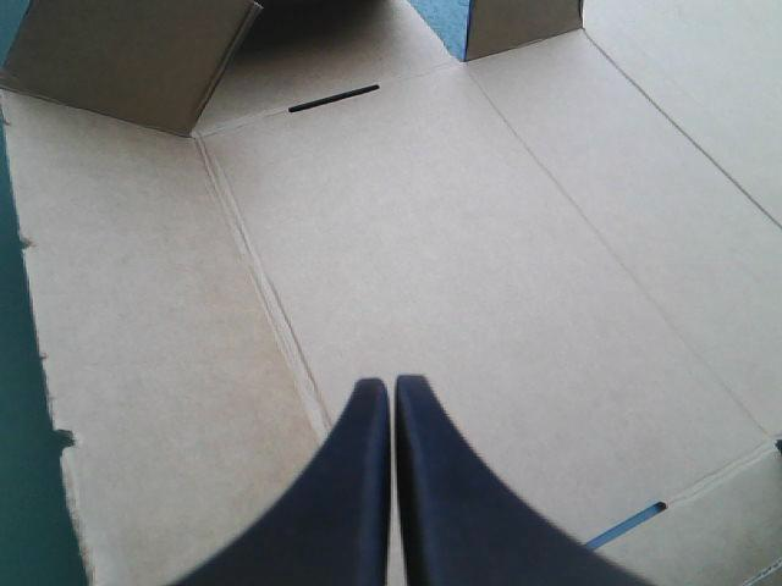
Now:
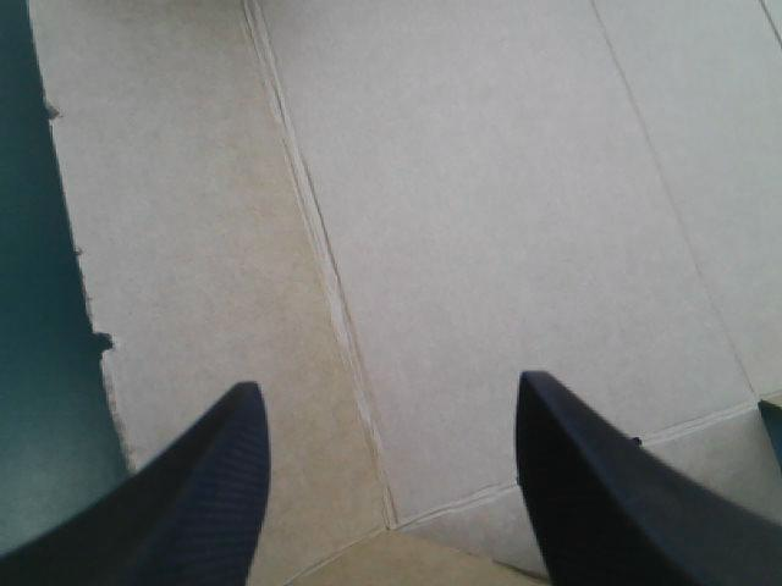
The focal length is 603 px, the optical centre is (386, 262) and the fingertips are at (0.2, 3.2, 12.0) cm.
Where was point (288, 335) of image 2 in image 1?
[265, 436]
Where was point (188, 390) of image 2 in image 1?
[156, 488]
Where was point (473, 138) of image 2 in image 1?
[426, 241]
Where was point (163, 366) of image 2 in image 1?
[128, 464]
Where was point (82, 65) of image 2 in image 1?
[56, 208]
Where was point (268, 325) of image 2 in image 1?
[242, 426]
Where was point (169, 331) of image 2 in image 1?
[135, 429]
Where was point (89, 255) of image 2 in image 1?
[54, 359]
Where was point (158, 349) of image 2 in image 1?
[123, 447]
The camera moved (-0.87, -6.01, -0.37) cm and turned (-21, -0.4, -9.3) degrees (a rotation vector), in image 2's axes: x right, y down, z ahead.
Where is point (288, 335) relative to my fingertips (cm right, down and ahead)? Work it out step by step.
Same point in image 1: (265, 436)
Lens distortion: small
Corrected for the turn = (265, 436) rotated by (21, 0.4, 9.3) degrees = (265, 190)
Parallax in y = 190 - 335 = -145 px
Pixels from centre = 190 - 262 = -72 px
Depth = (focal length * move down - pixels from centre * move ahead) / parallax = (603 * (-6.01) - (-72) * (-0.37)) / (-145) = (-3624.03 - 26.64) / (-145) = -3650.67 / (-145) = 25.2 cm
Right of the camera = (x - centre x) * depth / focal length = (288 - 386) * 25.2 / 603 = -4.1 cm
Down from the camera = (y - centre y) * depth / focal length = (335 - 262) * 25.2 / 603 = 3.1 cm
From the fingertips = (right, down, depth) - fingertips = (-4.1, 3.1, 25.2) - (0.2, 3.2, 12.0) = (-4.3, -0.1, 13.2) cm
Is that point where the fingertips would close? no
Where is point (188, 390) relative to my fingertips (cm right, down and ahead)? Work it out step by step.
Same point in image 1: (156, 488)
Lens distortion: small
Corrected for the turn = (156, 488) rotated by (21, 0.4, 9.3) degrees = (159, 221)
Parallax in y = 221 - 390 = -169 px
Pixels from centre = 221 - 262 = -41 px
Depth = (focal length * move down - pixels from centre * move ahead) / parallax = (603 * (-6.01) - (-41) * (-0.37)) / (-169) = (-3624.03 - 15.17) / (-169) = -3639.2 / (-169) = 21.5 cm
Right of the camera = (x - centre x) * depth / focal length = (188 - 386) * 21.5 / 603 = -7.1 cm
Down from the camera = (y - centre y) * depth / focal length = (390 - 262) * 21.5 / 603 = 4.6 cm
From the fingertips = (right, down, depth) - fingertips = (-7.1, 4.6, 21.5) - (0.2, 3.2, 12.0) = (-7.3, 1.4, 9.5) cm
Is that point where the fingertips would close? no
